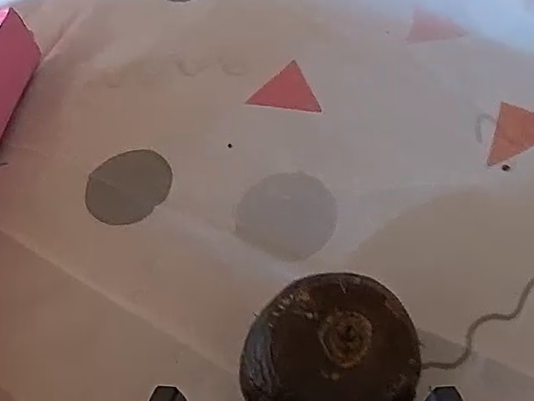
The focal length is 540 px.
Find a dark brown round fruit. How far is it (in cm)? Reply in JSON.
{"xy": [332, 356], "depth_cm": 11.9}
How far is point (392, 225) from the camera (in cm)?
15.7
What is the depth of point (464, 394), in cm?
13.2
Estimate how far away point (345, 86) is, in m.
0.18
